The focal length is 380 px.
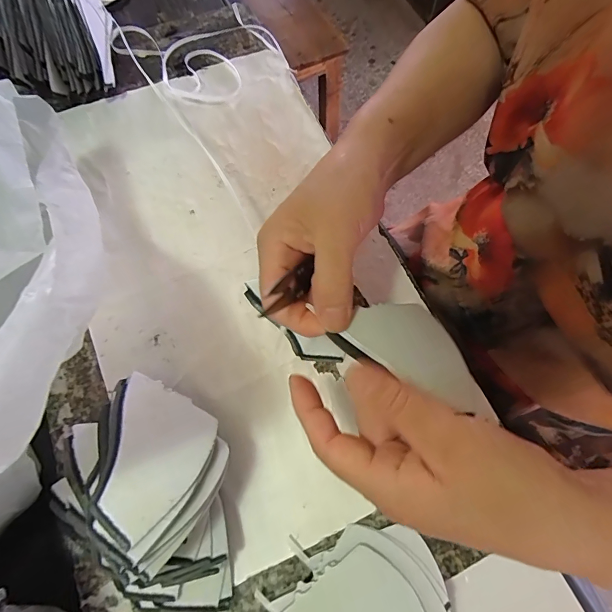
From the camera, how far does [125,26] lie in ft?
1.371

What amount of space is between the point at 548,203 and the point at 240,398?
0.267 meters

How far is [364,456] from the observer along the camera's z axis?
0.195 m

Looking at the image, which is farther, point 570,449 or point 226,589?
point 570,449

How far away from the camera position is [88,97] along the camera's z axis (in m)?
0.385

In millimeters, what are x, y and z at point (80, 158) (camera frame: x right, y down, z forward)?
(-215, -143, 368)

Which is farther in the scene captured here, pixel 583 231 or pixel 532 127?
pixel 532 127

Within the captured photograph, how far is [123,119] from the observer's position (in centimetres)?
38.6

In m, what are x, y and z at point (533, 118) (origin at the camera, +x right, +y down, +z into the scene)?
(0.178, -0.147, 0.277)

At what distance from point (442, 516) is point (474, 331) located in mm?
240

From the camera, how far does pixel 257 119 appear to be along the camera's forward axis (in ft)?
1.241

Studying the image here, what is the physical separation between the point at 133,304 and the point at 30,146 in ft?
0.507

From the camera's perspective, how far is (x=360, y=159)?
221 mm

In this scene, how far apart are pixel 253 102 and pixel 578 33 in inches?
11.15

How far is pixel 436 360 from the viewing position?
0.728ft

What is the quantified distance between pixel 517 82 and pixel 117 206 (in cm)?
34.6

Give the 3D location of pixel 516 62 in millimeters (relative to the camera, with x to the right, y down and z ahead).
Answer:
(150, -173, 250)

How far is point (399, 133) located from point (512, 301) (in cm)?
18.6

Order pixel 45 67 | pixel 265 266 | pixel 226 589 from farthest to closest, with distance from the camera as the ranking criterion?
pixel 45 67
pixel 226 589
pixel 265 266

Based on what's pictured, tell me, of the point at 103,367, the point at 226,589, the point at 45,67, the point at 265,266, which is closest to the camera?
the point at 265,266

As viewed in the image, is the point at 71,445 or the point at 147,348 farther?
the point at 147,348

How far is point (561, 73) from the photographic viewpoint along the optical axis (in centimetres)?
24.0

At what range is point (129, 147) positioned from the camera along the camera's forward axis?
375 mm
